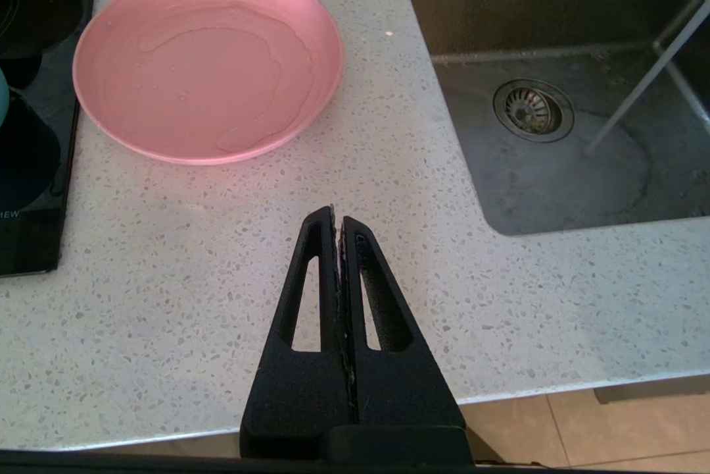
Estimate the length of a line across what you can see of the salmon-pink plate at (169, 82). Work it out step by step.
Real span ≈ 19.6 cm
Edge pixels: (73, 82), (340, 82)
Apparent span = 340 - 73 = 267 px
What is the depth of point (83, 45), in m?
0.323
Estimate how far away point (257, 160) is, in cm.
32.1
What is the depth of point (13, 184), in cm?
30.4
